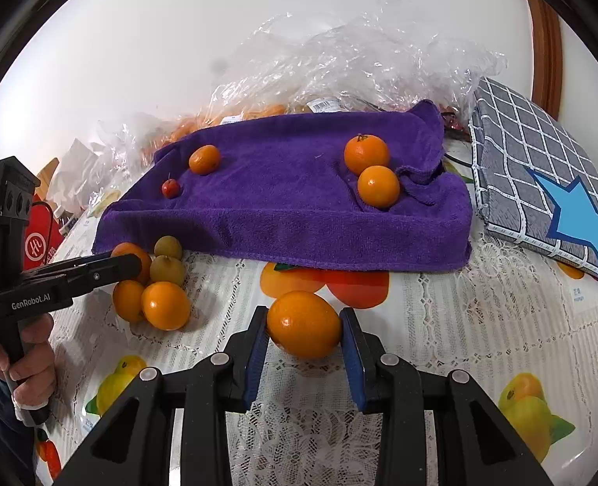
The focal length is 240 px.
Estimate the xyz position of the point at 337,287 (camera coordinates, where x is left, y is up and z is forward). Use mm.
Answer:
(-24, -27, 143)

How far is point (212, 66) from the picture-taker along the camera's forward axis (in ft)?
1.226

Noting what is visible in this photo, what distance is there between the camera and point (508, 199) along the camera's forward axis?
5.53 inches

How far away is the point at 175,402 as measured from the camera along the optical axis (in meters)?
0.062

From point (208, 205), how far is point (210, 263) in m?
0.078

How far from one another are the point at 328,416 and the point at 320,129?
0.301 metres

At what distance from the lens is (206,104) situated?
38.6 centimetres

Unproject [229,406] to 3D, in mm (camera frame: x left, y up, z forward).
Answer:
(23, -53, 63)

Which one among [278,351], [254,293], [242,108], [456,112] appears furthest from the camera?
[242,108]

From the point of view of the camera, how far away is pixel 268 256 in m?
0.162

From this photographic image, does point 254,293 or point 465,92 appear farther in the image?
point 465,92

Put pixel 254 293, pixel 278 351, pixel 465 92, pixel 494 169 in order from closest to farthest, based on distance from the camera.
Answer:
pixel 278 351
pixel 254 293
pixel 494 169
pixel 465 92

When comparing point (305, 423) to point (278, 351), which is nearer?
point (305, 423)

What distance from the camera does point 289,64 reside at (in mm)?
334

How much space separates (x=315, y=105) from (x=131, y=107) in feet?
1.633

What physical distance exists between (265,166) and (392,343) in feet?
0.725

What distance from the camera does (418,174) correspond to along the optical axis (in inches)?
6.63

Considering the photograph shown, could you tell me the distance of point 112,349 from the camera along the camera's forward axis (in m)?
0.133

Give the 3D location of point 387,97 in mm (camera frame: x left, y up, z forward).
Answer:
(-124, 208, 282)

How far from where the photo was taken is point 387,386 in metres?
0.066

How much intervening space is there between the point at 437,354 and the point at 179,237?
20.0 cm

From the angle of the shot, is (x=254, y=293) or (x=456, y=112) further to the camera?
(x=456, y=112)

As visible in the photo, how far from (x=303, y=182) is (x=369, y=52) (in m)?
0.255
